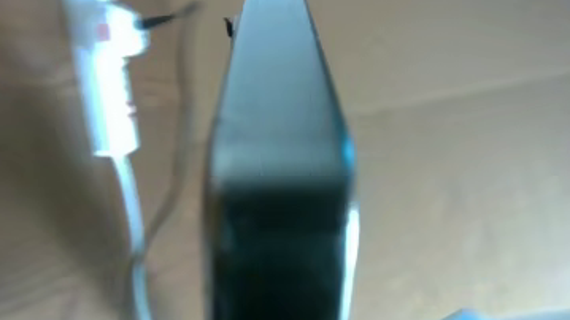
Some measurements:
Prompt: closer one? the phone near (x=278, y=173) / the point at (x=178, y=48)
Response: The phone near (x=278, y=173)

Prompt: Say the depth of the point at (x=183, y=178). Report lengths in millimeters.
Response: About 853 millimeters

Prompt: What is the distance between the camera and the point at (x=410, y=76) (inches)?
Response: About 36.8 inches

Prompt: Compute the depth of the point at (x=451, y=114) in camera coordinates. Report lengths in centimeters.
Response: About 93.2 centimeters

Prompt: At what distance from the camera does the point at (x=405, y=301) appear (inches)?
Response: About 37.3 inches

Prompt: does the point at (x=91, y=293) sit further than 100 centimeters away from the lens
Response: No

